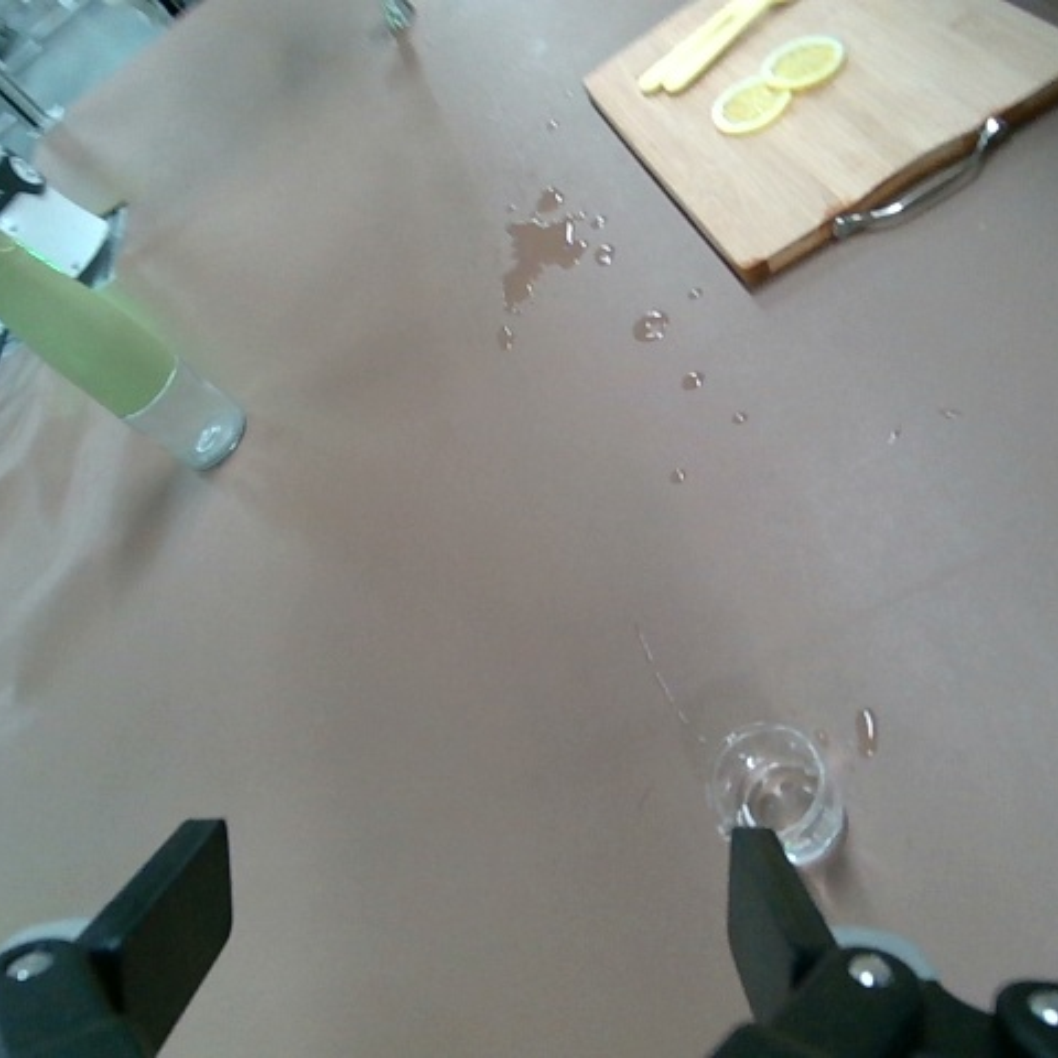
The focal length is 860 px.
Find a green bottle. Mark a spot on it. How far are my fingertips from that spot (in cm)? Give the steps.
Where the fingertips would meet: at (487, 843), depth ≈ 16.4 cm
Green bottle: at (98, 349), depth ≈ 64.6 cm
Forward = object depth - fingertip depth = 64.6 - 16.4 = 48.2 cm
Right of the fingertips ≈ -32.8 cm
Down from the fingertips ≈ -19.9 cm
Straight-line distance = √(forward² + right² + down²) = √(48.2² + (-32.8)² + (-19.9)²) = 61.6 cm
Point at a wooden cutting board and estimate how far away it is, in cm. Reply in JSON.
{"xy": [935, 111], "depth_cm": 53.7}
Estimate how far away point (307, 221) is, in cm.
90.4
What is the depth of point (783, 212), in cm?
55.4
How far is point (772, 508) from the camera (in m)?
0.469
